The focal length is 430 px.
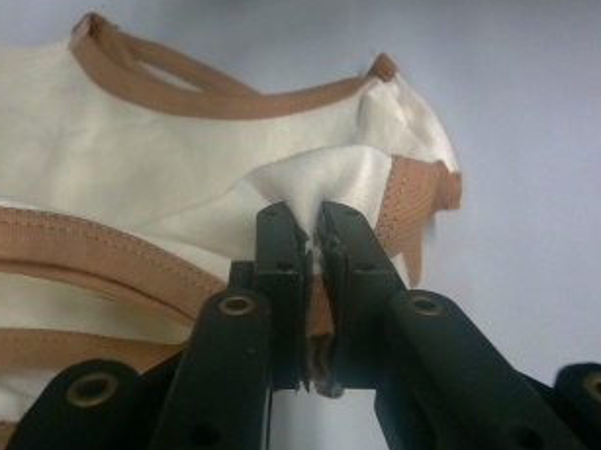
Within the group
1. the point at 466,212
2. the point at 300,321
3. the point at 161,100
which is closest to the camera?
the point at 300,321

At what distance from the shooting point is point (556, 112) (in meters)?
0.17

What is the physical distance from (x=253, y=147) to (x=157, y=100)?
4.9 centimetres

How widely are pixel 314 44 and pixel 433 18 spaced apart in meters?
0.05

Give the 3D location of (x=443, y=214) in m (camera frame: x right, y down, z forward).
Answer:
(0.052, -0.004, 0.161)

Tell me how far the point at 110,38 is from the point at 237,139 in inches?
3.18

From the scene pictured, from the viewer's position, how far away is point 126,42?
19.2 cm

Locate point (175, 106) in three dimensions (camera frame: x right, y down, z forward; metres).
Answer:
(-0.054, -0.051, 0.180)

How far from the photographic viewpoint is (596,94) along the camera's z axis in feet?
0.57

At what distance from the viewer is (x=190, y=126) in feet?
0.58

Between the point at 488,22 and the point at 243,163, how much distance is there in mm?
121

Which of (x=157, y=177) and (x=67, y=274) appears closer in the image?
(x=67, y=274)

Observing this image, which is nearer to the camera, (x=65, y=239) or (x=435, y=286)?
(x=65, y=239)

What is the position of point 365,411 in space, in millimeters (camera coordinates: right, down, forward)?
(21, 61, 141)

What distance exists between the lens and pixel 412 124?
167 mm

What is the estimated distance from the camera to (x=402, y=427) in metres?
0.07

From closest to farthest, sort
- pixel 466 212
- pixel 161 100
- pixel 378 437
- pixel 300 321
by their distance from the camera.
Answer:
pixel 300 321
pixel 378 437
pixel 466 212
pixel 161 100

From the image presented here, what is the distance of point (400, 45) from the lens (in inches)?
7.30

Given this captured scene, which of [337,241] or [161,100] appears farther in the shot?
[161,100]

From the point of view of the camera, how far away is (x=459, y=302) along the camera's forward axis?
5.94 inches

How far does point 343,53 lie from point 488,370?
0.516ft

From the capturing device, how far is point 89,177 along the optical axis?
0.17 meters

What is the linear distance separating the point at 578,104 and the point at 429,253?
0.279ft
